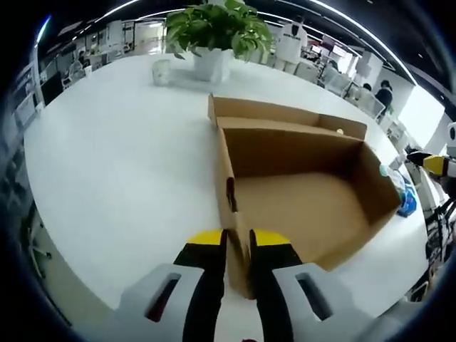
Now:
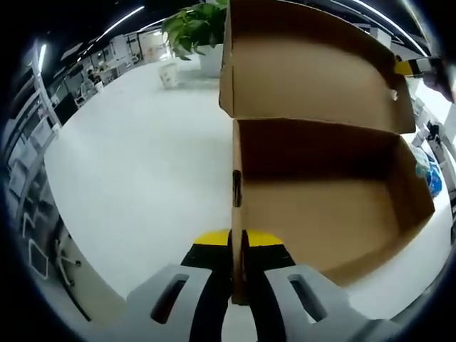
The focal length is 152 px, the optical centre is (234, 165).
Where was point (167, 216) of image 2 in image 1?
[152, 211]
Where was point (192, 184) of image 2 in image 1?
[178, 181]
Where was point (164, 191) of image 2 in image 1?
[149, 185]
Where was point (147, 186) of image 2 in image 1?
[132, 179]
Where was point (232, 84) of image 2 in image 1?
moved
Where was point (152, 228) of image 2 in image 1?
[136, 222]
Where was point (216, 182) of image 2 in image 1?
[202, 181]
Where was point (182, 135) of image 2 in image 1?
[169, 132]
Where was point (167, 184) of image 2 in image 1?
[153, 179]
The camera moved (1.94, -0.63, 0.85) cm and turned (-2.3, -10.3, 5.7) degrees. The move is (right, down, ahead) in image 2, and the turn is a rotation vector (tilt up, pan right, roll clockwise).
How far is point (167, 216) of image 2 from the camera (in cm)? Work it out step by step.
Match in image 1: (152, 211)
Lens distortion: too large to triangulate
Depth ≈ 17.5 cm
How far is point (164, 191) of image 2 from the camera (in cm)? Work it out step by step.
Match in image 1: (149, 185)
Lens distortion: too large to triangulate
Depth ≈ 19.9 cm
